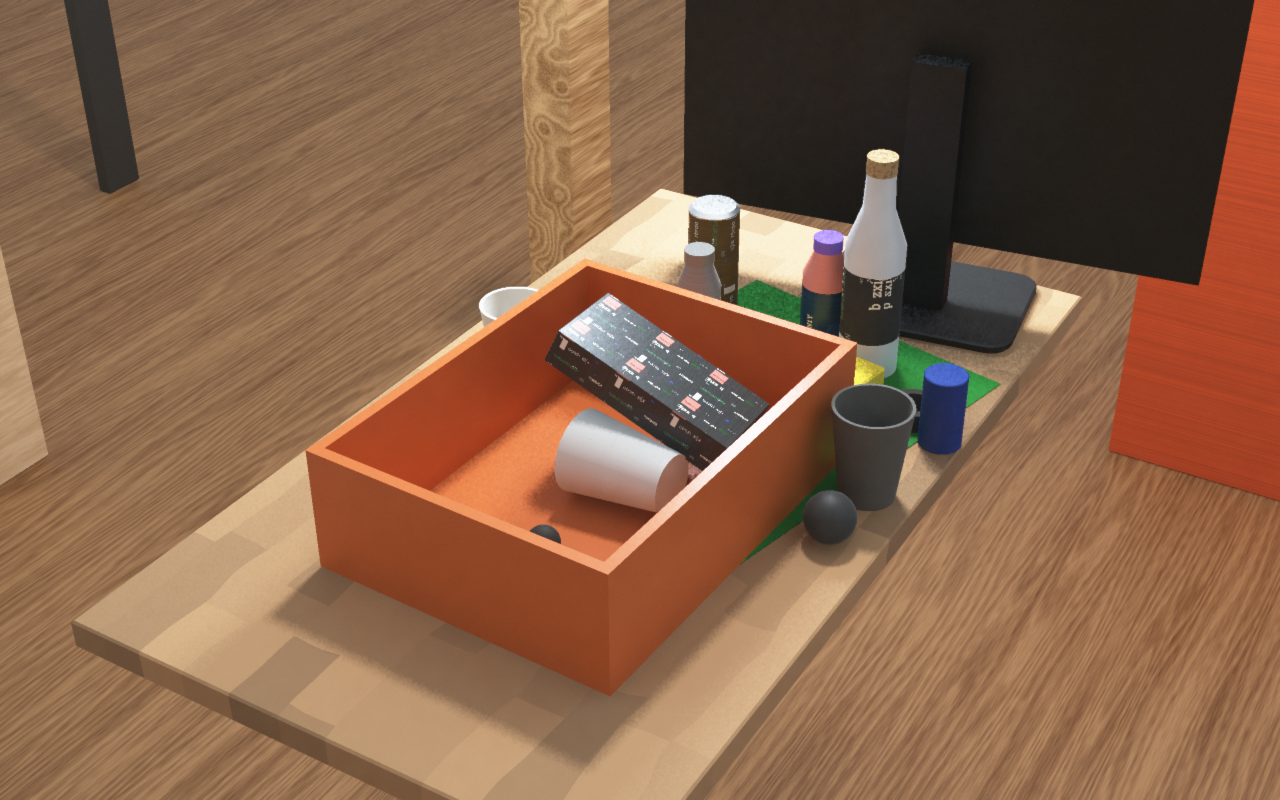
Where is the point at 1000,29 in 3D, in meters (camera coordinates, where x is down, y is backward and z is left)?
(-0.360, -1.669, -0.351)

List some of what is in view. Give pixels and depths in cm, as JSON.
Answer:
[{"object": "monitor", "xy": [974, 132], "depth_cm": 173.3}, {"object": "ball", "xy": [830, 517], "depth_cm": 146.6}]

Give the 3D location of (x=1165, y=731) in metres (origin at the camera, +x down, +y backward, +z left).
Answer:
(0.500, -2.586, -0.792)

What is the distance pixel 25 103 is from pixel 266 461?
1.965m

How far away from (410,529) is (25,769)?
1.429m

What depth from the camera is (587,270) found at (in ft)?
5.505

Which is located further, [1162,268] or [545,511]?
[1162,268]

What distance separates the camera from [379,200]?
4.132 metres

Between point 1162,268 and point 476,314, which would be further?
point 476,314

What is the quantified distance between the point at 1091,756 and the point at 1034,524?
574mm

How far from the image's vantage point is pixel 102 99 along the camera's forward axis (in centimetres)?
405.9

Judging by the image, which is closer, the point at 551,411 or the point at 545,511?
the point at 545,511

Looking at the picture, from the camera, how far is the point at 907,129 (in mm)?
1731

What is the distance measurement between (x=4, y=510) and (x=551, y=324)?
70.46 inches

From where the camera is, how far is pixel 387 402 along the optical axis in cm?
146.7

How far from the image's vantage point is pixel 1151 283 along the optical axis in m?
3.008

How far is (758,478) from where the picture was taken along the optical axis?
145.0 cm

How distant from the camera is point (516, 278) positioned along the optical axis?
3798mm
